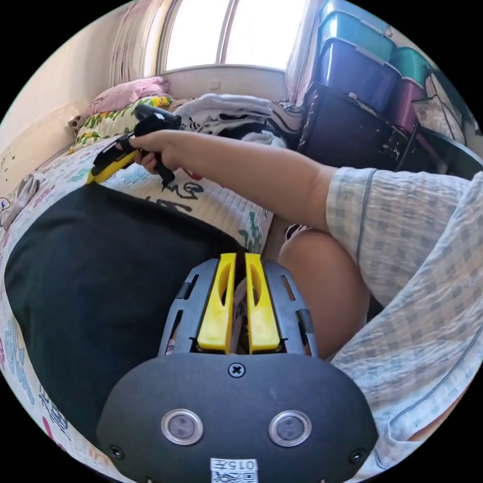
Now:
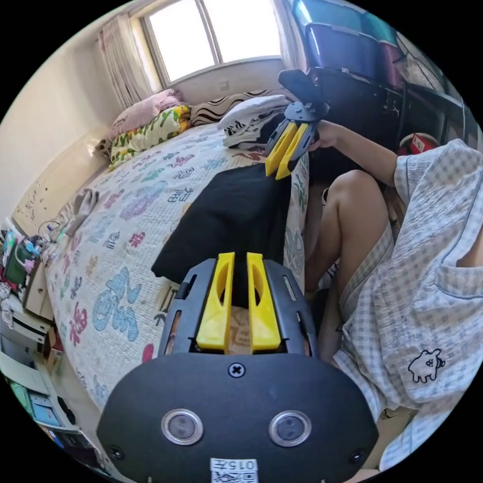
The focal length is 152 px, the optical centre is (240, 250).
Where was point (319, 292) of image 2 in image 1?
hidden
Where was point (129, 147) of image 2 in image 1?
[95, 131]
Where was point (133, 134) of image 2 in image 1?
[103, 117]
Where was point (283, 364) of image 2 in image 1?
on the gripper
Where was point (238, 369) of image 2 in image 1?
on the gripper
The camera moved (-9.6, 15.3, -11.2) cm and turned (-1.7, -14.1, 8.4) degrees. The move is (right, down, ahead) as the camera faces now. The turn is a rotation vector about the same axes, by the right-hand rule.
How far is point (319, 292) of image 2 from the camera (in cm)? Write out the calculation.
In image 1: hidden, so can't triangulate
Depth: about 63.9 cm
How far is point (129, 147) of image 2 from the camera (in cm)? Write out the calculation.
In image 1: (95, 131)
Lens distortion: too large to triangulate
Depth: about 112.0 cm
